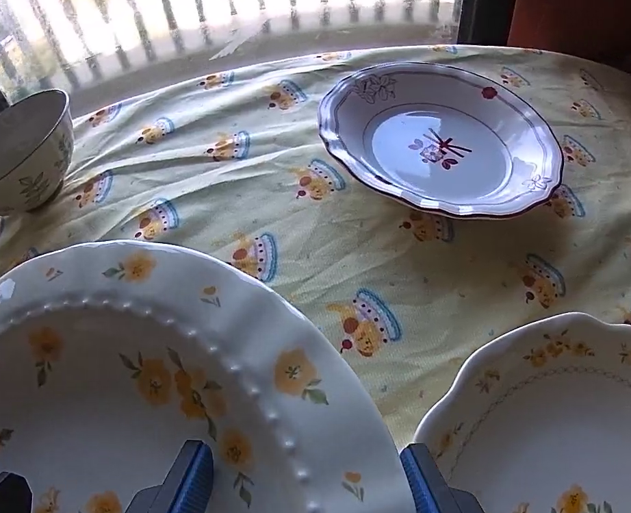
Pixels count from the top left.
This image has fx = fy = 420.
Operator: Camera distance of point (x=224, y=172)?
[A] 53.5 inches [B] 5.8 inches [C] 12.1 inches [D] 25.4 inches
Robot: [C]
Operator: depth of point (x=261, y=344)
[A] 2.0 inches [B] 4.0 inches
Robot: [B]
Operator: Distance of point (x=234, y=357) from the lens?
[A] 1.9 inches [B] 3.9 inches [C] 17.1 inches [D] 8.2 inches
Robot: [B]
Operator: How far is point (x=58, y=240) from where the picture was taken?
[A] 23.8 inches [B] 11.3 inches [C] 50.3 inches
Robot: [B]
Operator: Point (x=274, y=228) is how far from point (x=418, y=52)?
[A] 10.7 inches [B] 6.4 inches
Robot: [A]
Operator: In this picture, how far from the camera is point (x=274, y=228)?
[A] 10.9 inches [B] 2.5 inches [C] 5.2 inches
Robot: [A]
